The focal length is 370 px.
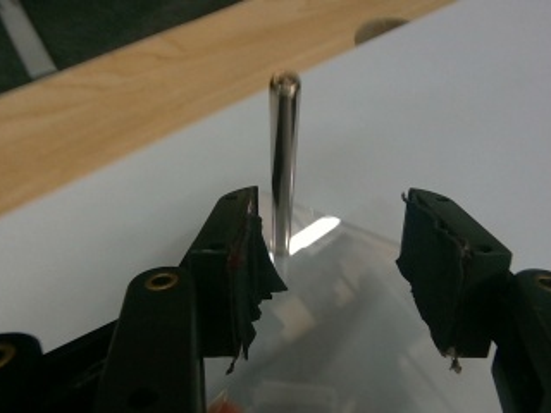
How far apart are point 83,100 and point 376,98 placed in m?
0.146

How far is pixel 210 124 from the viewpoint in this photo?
0.520ft

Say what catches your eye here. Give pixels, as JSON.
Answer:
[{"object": "shiny metal pin", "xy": [283, 162]}]

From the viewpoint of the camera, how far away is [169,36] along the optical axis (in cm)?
22.1

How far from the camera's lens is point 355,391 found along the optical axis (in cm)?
10.6

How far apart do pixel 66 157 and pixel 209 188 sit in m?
0.081

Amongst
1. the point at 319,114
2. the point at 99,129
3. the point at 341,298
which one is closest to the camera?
the point at 341,298

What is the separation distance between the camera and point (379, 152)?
0.150 m

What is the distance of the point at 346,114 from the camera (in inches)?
6.33

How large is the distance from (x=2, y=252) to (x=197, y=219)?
6.5 cm

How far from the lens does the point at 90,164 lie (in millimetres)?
175

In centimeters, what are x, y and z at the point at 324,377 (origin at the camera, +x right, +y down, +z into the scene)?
(1.4, 5.0, 10.7)

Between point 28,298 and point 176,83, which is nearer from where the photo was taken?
point 28,298

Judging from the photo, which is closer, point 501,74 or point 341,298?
point 341,298

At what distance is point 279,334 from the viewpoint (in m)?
0.114

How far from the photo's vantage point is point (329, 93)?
0.168 m

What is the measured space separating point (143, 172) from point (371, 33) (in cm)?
16.1

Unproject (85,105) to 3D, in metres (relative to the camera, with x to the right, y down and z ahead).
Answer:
(-0.096, -0.051, 0.193)
